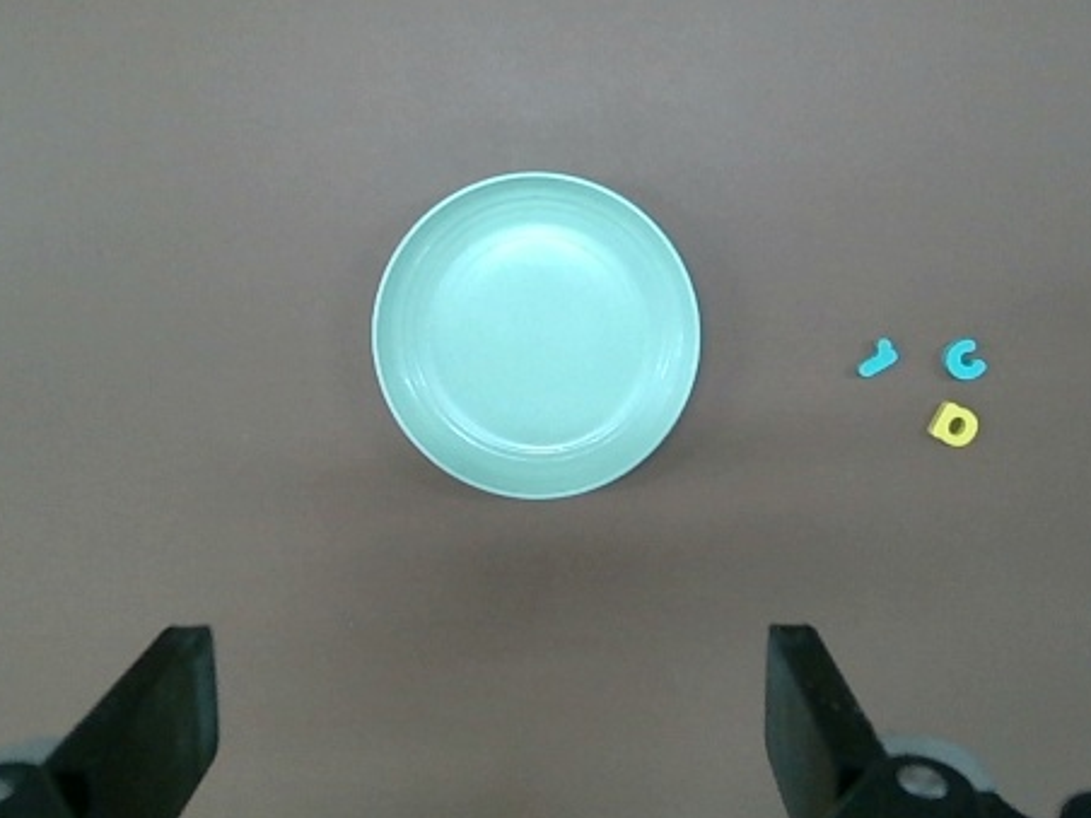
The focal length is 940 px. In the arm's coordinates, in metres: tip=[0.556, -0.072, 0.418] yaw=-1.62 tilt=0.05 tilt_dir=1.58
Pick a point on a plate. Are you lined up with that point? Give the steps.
Plate: at (537, 319)
Where the gripper would land: (568, 331)
Error right in the image ≈ -0.018 m
Error up in the image ≈ 0.008 m
Image right, in the arm's axes = (cos(yaw), sin(yaw)) = (cos(-1.62), sin(-1.62)) = (-0.049, -0.999)
Image up, in the arm's axes = (-sin(yaw), cos(yaw)) = (0.999, -0.049)
Move = error right × image right + error up × image up = -0.018 × (-0.049, -0.999) + 0.008 × (0.999, -0.049) = (0.009, 0.018) m
New position = tip + move = (0.556, -0.072) + (0.009, 0.018) = (0.565, -0.054) m
Length of the move = √(0.009² + 0.018²) = 0.02012 m
Lined up (within 0.02 m)? 0.02012 ≥ 0.02, so no
